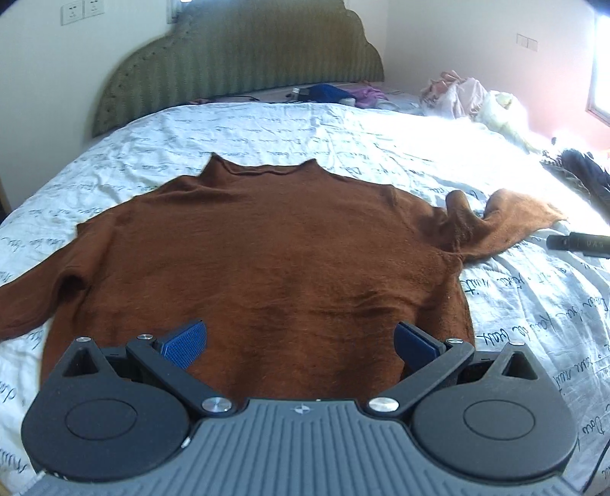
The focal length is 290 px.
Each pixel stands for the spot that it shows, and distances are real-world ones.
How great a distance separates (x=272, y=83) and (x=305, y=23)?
0.436m

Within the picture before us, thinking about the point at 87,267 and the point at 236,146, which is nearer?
the point at 87,267

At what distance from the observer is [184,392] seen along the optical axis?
0.064m

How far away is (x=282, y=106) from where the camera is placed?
26.04 inches

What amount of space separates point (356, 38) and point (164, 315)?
2110 millimetres

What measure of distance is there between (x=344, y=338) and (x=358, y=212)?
0.180m

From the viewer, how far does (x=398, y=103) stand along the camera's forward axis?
4.099ft

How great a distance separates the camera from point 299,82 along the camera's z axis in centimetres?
141.1

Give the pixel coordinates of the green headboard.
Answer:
(243, 57)

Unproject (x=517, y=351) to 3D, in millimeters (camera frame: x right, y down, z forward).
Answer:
(78, 34, 76)

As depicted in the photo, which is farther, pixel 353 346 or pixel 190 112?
pixel 190 112

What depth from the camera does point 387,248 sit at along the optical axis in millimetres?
288

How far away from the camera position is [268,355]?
184 millimetres

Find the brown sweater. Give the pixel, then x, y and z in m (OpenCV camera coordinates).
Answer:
(264,259), at (-0.034, 0.003, 0.261)

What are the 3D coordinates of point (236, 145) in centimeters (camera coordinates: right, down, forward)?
(-12.1, -20.7, 49.9)

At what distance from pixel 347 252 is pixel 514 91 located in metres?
2.277

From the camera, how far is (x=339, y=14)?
1306mm

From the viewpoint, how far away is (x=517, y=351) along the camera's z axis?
0.076 m

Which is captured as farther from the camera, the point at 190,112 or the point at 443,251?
the point at 190,112
